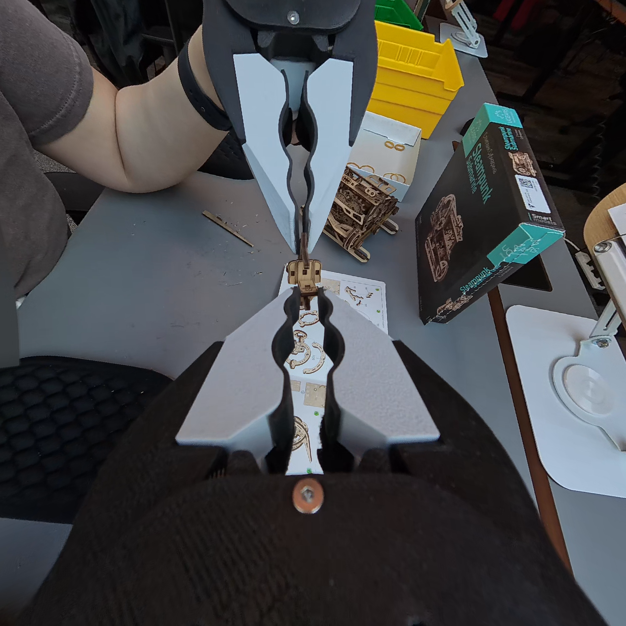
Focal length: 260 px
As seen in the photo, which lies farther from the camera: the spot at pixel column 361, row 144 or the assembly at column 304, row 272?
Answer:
The farther one is the spot at pixel column 361, row 144.
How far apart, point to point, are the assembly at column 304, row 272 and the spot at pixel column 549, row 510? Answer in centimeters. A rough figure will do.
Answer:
36 centimeters or so.
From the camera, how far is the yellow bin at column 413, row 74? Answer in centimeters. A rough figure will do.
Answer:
The yellow bin at column 413, row 74 sits about 46 centimeters away.
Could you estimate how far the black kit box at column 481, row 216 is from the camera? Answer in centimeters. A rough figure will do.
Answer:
26 centimeters from the camera.
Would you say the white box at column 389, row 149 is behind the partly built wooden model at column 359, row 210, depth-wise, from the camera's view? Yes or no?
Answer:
yes
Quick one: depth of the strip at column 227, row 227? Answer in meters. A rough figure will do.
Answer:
Looks like 0.38 meters.
